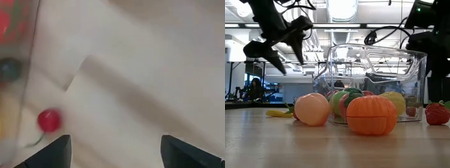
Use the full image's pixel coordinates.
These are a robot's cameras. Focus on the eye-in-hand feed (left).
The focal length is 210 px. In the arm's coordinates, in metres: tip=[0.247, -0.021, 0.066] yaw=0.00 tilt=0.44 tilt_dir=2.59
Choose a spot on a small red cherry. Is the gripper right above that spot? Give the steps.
Small red cherry: at (48, 119)
Spot straight below the gripper: (146, 119)
Offset right in the picture ≈ -0.088 m
Offset up in the picture ≈ -0.003 m
Picture right, in the arm's axes = (cos(yaw), sin(yaw)) = (cos(0.00), sin(0.00)) = (1.000, 0.000)
Picture up, in the arm's axes = (-sin(yaw), cos(yaw)) = (0.000, 1.000)
Move = offset right × picture right + offset up × picture up = -0.088 × (1.000, 0.000) + (-0.003) × (0.000, 1.000) = (-0.088, -0.003) m
Target = tip + move = (0.247, -0.021) + (-0.088, -0.003) = (0.159, -0.024) m
Length of the move = √((-0.088)² + (-0.003)²) = 0.088 m
Lined up (within 0.02 m)? 0.088 ≥ 0.02, so no
